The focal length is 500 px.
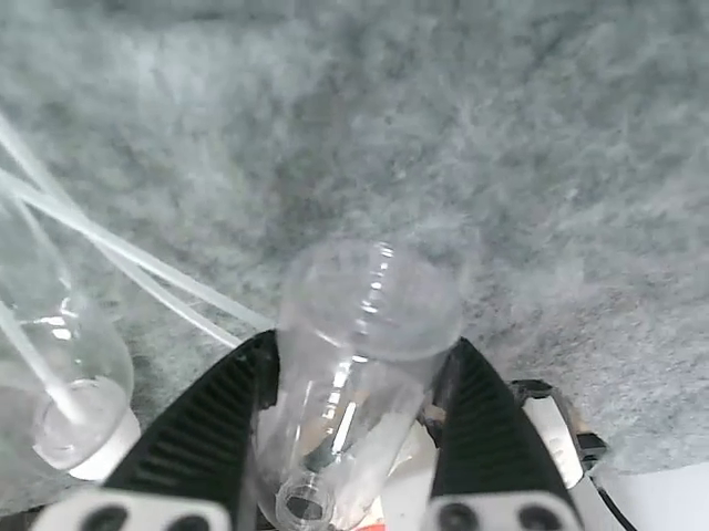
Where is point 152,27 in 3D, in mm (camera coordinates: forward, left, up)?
(89, 38, 43)

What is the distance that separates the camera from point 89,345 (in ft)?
0.433

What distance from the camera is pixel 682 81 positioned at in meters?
0.115

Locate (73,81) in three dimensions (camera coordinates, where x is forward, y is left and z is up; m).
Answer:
(0.093, 0.054, 0.034)

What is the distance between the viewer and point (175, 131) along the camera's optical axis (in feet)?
0.333

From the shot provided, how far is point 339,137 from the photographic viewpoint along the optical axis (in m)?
0.110

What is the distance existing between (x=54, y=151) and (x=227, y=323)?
0.191 feet

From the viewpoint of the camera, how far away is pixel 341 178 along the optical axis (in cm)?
11.6

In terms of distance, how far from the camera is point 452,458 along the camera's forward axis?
0.092 m

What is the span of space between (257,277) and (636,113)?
0.100 meters

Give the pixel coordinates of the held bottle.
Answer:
[371,300]

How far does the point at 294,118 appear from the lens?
0.105 meters

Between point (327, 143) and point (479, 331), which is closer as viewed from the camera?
point (327, 143)

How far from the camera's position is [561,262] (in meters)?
0.145

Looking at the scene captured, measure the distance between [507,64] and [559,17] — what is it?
0.043 feet

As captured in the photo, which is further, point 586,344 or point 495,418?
point 586,344

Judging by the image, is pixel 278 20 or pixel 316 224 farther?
pixel 316 224
